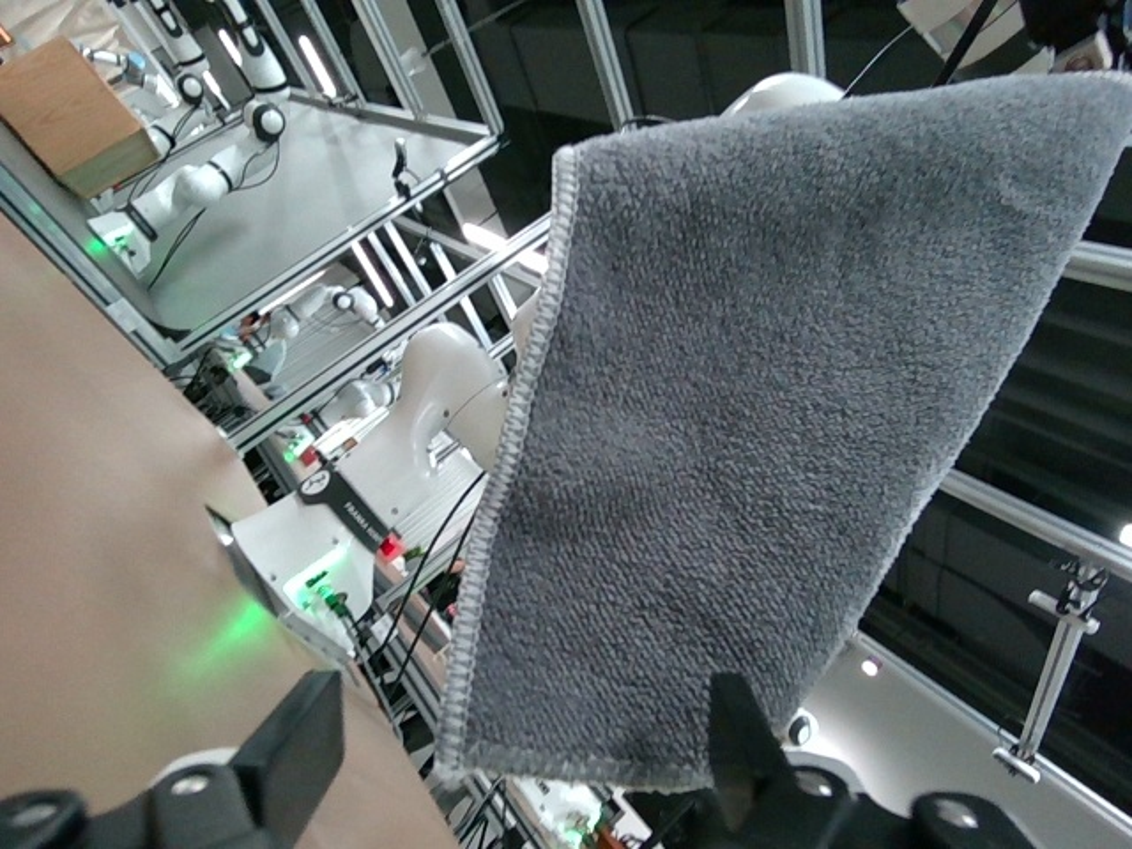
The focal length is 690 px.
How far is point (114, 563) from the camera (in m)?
0.486
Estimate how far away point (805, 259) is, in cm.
15.9
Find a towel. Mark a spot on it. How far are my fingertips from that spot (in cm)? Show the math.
Where the fingertips would meet: at (528, 691), depth ~ 16.4 cm
Towel: at (779, 407), depth ~ 16.0 cm
Ahead = object depth - fingertip depth = 16.0 - 16.4 = -0.4 cm
Right of the fingertips ~ 5.9 cm
Down from the fingertips ~ -6.8 cm
Total distance = sqrt(ahead**2 + right**2 + down**2) = sqrt((-0.4)**2 + 5.9**2 + (-6.8)**2) = 9.0 cm
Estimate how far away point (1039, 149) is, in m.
0.164
